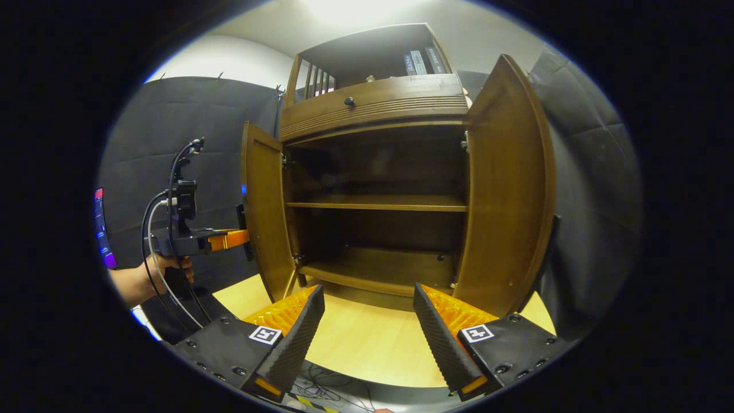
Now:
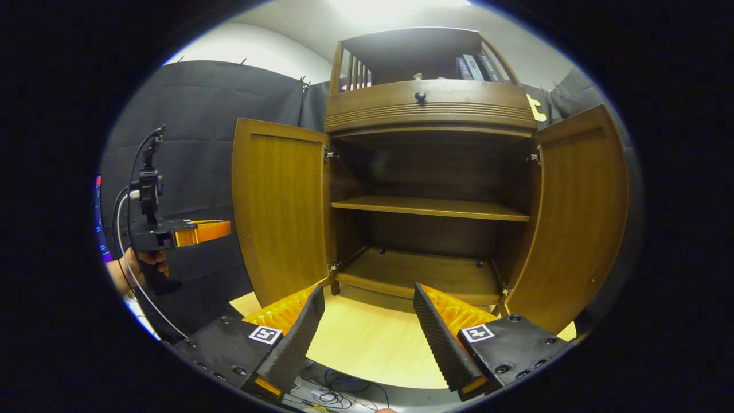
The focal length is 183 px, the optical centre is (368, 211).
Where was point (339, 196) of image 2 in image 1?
[299, 197]
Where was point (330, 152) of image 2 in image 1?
[284, 159]
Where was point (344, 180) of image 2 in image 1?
[305, 182]
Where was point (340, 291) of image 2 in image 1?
[307, 284]
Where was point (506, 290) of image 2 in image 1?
[455, 282]
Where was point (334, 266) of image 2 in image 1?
[296, 259]
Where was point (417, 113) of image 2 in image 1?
[349, 118]
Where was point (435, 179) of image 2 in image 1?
[392, 176]
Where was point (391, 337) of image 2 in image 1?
[345, 325]
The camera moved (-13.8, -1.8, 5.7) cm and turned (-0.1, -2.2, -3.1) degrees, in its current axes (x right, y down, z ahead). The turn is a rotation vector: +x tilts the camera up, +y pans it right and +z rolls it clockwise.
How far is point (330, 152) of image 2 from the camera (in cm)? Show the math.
Same point in image 1: (284, 159)
Lens distortion: too large to triangulate
Depth ≈ 51.0 cm
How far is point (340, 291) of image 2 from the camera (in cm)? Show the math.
Same point in image 1: (307, 284)
Lens distortion: too large to triangulate
Depth ≈ 66.0 cm
